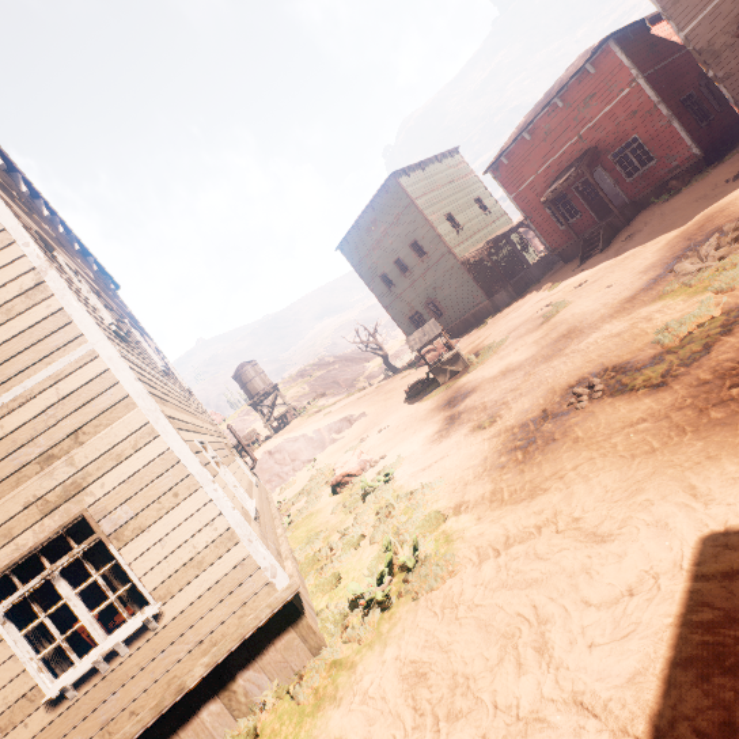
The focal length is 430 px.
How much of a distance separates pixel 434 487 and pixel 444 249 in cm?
2281

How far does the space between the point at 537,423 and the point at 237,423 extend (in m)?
46.7

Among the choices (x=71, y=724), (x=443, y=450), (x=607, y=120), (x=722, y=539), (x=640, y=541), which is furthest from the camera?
(x=607, y=120)

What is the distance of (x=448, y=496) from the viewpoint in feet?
24.6

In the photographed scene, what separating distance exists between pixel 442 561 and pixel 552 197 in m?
20.9

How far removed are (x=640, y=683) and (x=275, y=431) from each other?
37.3 metres

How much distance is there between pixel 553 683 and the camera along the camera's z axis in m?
3.27

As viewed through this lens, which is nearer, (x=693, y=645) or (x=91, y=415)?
(x=693, y=645)

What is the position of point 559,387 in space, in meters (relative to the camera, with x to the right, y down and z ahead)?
(3.65, 0.35, 8.66)

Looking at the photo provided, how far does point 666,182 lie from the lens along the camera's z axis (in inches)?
793

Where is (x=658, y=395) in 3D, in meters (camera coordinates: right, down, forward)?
(3.77, 0.35, 5.94)

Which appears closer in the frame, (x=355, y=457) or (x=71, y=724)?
(x=71, y=724)

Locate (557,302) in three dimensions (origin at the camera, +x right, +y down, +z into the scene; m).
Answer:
(6.48, -2.33, 15.46)

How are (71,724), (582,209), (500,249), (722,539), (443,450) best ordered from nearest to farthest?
(722,539) → (71,724) → (443,450) → (582,209) → (500,249)

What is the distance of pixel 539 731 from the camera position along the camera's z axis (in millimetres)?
3024

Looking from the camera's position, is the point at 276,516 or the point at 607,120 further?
the point at 607,120

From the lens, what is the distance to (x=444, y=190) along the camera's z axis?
30198 mm

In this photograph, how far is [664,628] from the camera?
10.2ft

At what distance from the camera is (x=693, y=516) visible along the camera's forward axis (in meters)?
3.80

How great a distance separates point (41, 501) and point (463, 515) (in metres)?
5.58

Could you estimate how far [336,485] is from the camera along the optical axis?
1309cm

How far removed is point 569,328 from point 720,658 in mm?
10119

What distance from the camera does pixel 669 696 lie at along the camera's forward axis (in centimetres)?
273
